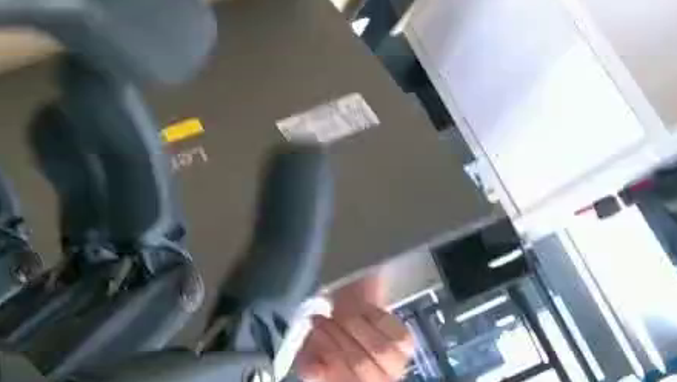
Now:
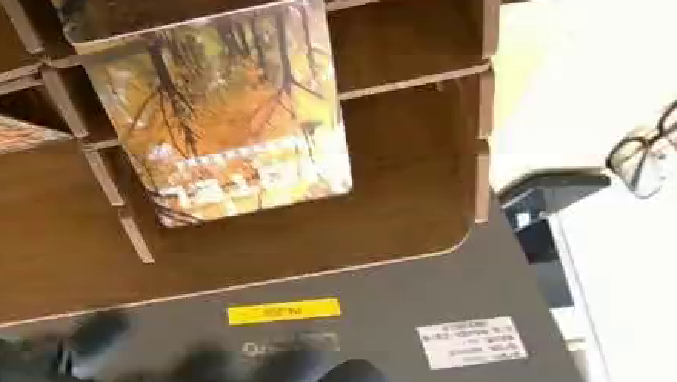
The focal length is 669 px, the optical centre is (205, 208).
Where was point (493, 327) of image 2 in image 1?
[344, 105]
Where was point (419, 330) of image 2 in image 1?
[278, 125]
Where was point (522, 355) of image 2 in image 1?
[376, 122]
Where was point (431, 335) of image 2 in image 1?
[290, 125]
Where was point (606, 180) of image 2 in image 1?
out of view
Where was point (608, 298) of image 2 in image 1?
[466, 81]
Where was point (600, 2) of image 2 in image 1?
out of view
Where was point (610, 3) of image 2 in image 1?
out of view
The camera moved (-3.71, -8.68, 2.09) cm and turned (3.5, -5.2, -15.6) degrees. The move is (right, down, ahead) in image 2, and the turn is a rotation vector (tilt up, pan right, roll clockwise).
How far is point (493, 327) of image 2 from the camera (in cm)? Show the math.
In image 1: (344, 105)
Lens distortion: small
With the camera's turn undone = (344, 105) rotated by (-3.5, 5.2, 15.6) degrees = (425, 194)
Shift in y = 194 - 327 = -133 px
Pixels from centre = 194 - 208 = -14 px
Depth = (focal length × move down - pixels from centre × move ahead) / shift = (669 × (-8.68) - (-14) × 2.09) / (-133) = (-5806.92 - (-29.26)) / (-133) = -5777.66 / (-133) = 43.4 cm
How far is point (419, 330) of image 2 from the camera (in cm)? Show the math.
In image 1: (278, 125)
Lens distortion: small
With the camera's turn undone = (278, 125) rotated by (-3.5, 5.2, 15.6) degrees = (353, 196)
Shift in y = 196 - 330 = -134 px
Pixels from centre = 196 - 208 = -12 px
Depth = (focal length × move down - pixels from centre × move ahead) / shift = (669 × (-8.68) - (-12) × 2.09) / (-134) = (-5806.92 - (-25.08)) / (-134) = -5781.84 / (-134) = 43.1 cm
